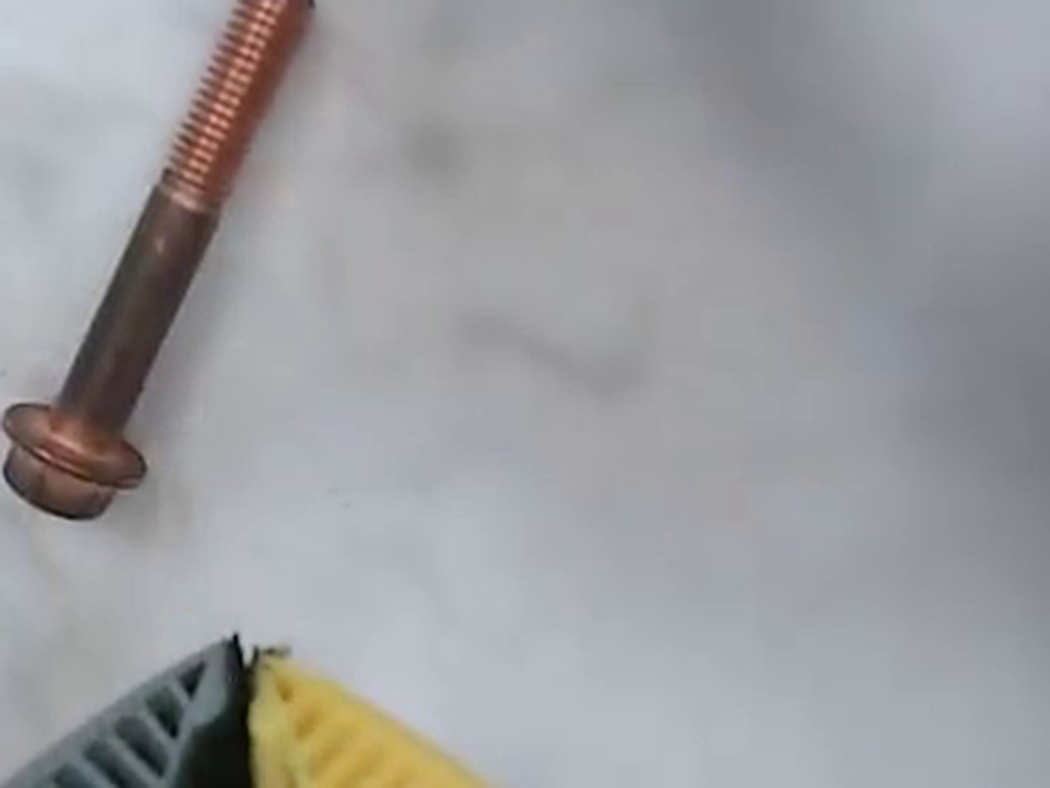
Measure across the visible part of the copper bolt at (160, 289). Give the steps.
True size ≈ 7.5 cm
Opposite edges: (39, 506), (307, 28)
Size in pixels = sqrt((307 - 39)^2 + (506 - 28)^2) = 548 px
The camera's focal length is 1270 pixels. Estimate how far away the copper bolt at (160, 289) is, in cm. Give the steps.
Depth = focal length * true size / size in pixels = 1270 * 7.5 / 548 = 17.4 cm
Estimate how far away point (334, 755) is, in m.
0.116
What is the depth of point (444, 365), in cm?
18.1
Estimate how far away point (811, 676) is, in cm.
18.9
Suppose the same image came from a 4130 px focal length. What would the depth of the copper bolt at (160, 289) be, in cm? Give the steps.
Depth = focal length * true size / size in pixels = 4130 * 7.5 / 548 = 56.5 cm
